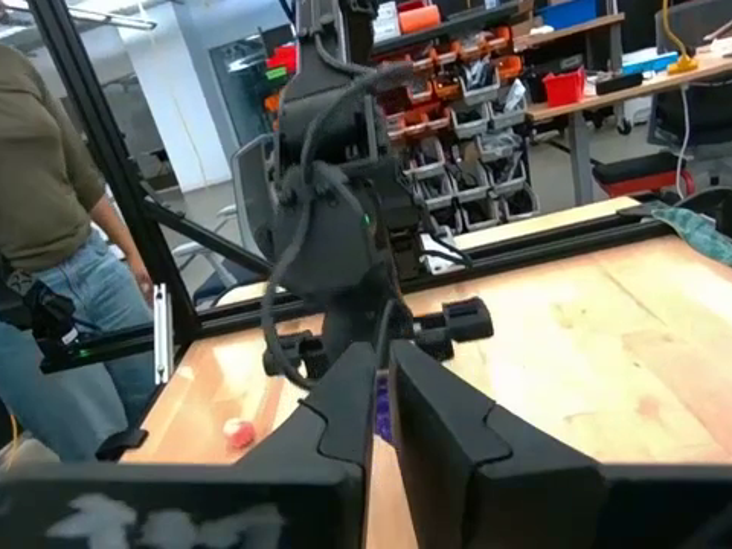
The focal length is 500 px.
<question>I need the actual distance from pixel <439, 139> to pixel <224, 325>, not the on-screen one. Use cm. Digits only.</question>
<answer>158.1</answer>
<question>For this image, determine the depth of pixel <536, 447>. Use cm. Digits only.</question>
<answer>6.2</answer>
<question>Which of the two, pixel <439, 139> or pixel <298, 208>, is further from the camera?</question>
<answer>pixel <439, 139></answer>
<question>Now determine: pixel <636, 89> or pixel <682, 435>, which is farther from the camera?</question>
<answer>pixel <636, 89></answer>
